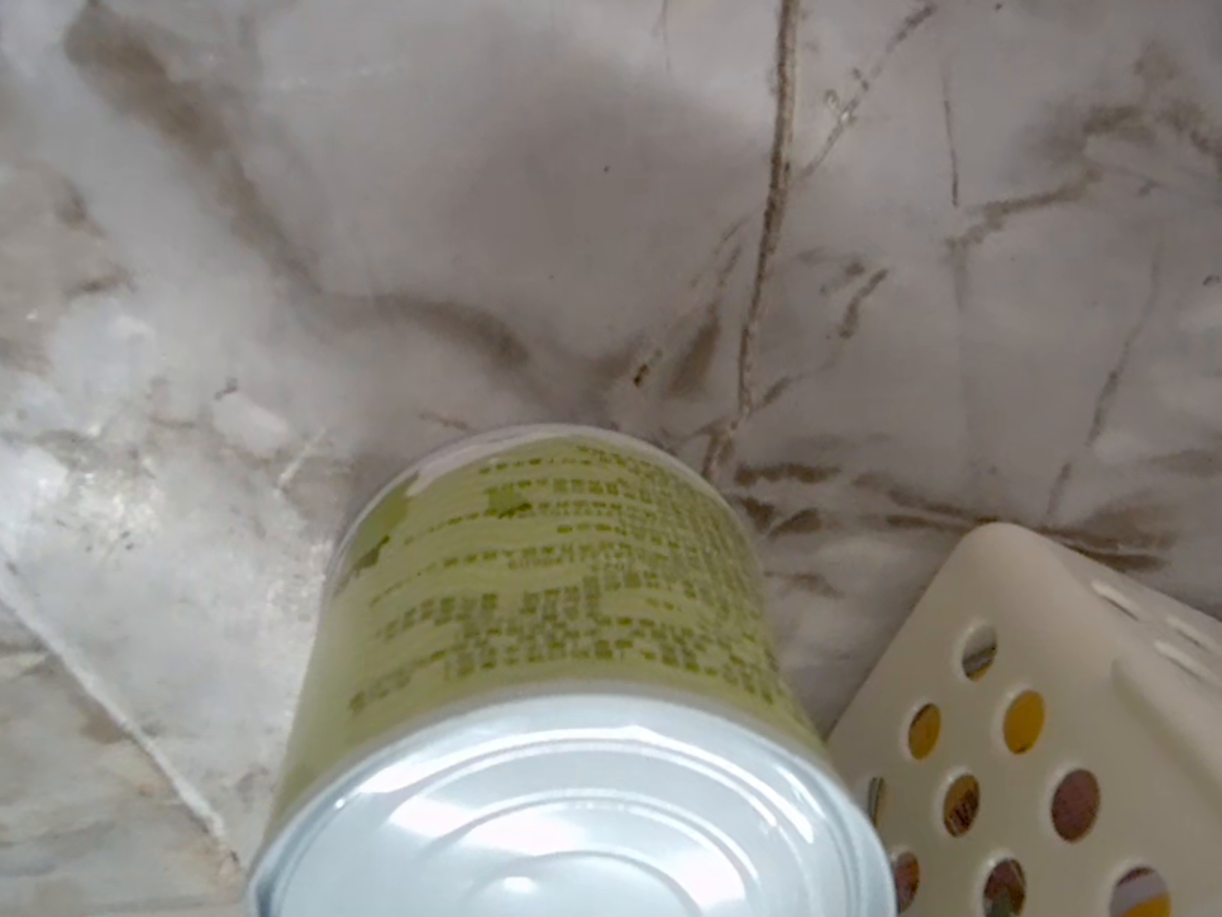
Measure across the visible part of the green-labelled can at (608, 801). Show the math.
True span ~ 5.9 cm
Opposite edges: (262, 852), (830, 770)
Apparent span = sqrt((830 - 262)**2 + (852 - 770)**2) = 574 px
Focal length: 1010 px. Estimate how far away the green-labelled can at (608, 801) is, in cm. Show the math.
Depth = focal length * true span / apparent span = 1010 * 5.9 / 574 = 10.4 cm
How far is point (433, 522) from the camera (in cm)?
12.8
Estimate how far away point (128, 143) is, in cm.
13.1
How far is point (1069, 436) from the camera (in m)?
0.161
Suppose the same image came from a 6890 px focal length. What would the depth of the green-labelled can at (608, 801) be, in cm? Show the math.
Depth = focal length * true span / apparent span = 6890 * 5.9 / 574 = 70.8 cm
